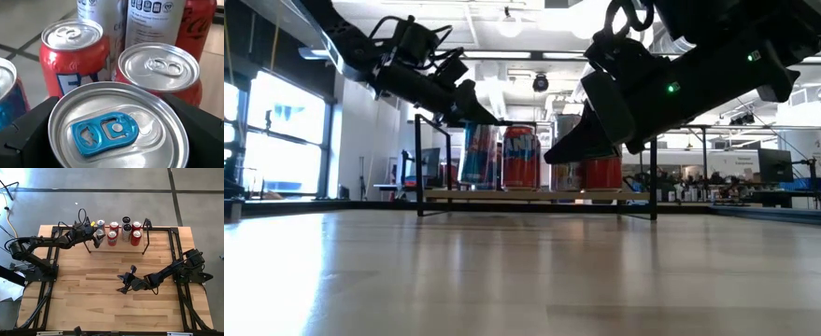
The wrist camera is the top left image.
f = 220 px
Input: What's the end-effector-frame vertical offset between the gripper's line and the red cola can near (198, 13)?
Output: 3.0 cm up
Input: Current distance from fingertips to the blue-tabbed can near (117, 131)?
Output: 2.5 cm
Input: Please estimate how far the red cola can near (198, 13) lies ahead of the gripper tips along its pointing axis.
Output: 16.3 cm
